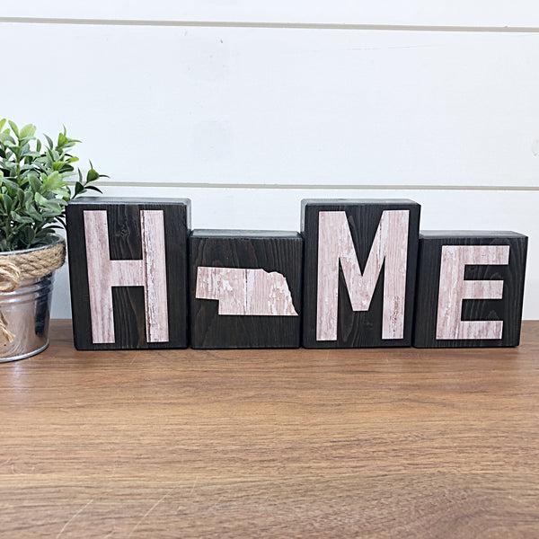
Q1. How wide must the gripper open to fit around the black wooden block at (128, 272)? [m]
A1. It's about 0.090 m across.

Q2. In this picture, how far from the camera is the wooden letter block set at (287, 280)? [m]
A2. Its depth is about 0.695 m.

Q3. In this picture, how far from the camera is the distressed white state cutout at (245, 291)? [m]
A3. Close to 0.693 m.

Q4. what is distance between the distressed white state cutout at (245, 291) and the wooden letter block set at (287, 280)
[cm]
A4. Somewhere around 3.4 cm.

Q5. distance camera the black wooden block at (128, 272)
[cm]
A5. It's roughly 68.6 cm from the lens.

